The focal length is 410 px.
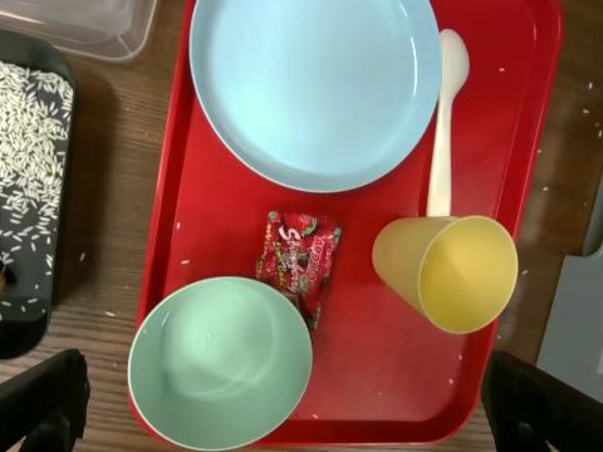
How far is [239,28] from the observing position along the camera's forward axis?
0.919 ft

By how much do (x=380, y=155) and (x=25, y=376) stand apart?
278mm

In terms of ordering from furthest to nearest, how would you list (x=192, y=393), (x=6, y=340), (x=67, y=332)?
(x=192, y=393)
(x=67, y=332)
(x=6, y=340)

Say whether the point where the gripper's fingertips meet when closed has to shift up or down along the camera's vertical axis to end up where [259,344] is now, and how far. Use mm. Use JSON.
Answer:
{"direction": "down", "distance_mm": 57}

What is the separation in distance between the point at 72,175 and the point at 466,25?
322mm

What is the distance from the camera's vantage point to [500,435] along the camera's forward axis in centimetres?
8.9

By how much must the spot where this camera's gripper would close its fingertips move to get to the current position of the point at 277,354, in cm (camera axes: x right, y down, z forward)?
(-1.5, 6.4, 21.5)

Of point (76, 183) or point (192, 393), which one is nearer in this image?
point (76, 183)

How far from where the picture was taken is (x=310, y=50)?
29.7cm

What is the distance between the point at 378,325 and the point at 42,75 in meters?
0.31

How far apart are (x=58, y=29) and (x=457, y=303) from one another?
1.057ft

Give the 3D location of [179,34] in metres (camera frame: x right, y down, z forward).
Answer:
(-0.084, -0.131, 0.275)

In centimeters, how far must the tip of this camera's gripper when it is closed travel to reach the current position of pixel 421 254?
18.1

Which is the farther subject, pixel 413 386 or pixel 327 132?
pixel 413 386

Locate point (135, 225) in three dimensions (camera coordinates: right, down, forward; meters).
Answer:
(-0.117, 0.000, 0.282)

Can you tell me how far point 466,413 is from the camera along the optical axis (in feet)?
1.20

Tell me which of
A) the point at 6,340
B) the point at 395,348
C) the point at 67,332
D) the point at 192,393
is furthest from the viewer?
the point at 395,348

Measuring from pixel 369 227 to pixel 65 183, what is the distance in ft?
0.73

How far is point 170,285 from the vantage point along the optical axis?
0.954ft

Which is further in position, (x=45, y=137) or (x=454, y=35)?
(x=454, y=35)

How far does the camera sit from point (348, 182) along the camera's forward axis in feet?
1.00

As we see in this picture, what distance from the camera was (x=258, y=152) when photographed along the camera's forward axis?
293 mm

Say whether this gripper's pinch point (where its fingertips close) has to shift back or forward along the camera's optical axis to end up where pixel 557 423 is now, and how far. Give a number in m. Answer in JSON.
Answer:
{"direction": "back", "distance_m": 0.024}

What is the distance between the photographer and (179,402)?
11.40 inches

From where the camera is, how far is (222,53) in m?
0.28

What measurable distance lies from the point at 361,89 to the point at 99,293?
24.2 cm

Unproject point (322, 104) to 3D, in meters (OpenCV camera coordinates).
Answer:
(0.015, -0.090, 0.305)
